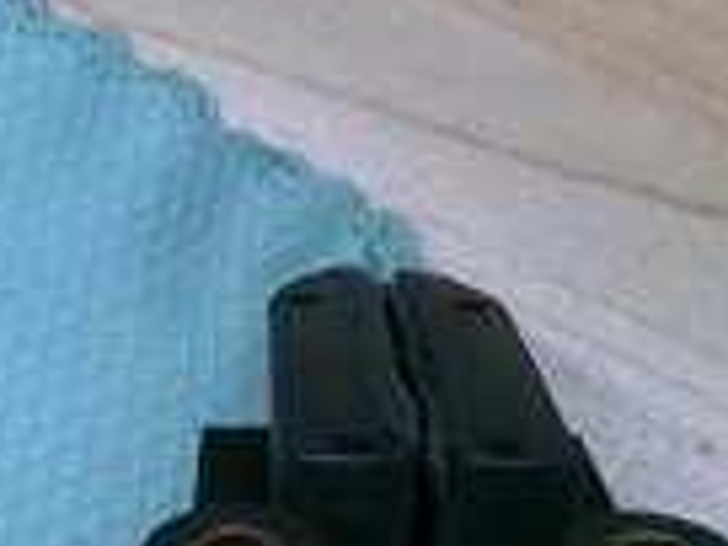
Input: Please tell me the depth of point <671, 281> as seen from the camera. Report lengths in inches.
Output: Approx. 4.8 inches
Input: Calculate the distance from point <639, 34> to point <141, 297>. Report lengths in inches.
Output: Approx. 2.6 inches
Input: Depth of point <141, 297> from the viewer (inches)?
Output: Approx. 4.0 inches
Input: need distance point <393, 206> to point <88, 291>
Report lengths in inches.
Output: Approx. 1.4 inches
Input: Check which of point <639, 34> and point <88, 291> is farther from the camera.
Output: Point <639, 34>
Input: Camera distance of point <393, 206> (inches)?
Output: Approx. 4.9 inches
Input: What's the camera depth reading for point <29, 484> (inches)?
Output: Approx. 3.8 inches
